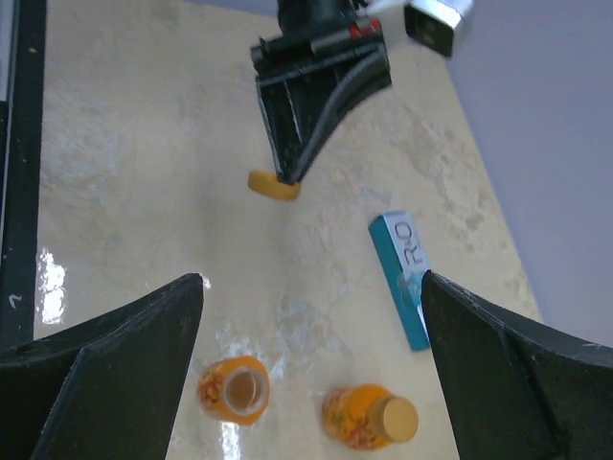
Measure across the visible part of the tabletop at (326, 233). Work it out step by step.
True size ≈ 69.8 cm
Endpoints: (39, 226), (513, 239)
Apparent size = sqrt((513 - 39)^2 + (239 - 226)^2) = 474 px
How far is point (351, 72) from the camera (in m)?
0.269
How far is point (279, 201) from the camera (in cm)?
51.7
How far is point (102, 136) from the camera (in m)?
0.460
